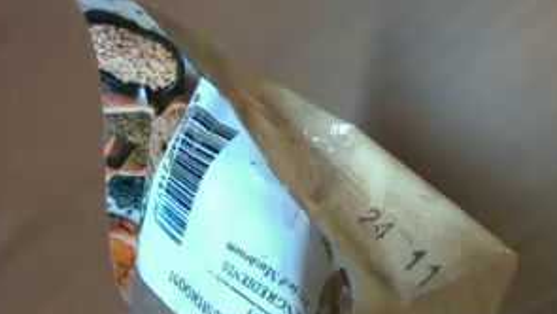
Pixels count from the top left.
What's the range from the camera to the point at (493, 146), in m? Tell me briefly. Around 0.238 metres.
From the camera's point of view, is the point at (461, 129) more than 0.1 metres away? Yes
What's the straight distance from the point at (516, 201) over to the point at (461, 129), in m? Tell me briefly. roughly 0.036 metres
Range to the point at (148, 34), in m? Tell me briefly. Looks like 0.108 metres.
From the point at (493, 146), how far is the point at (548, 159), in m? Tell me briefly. Straight line: 0.022 metres.
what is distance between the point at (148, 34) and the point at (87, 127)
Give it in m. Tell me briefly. ~0.221 metres
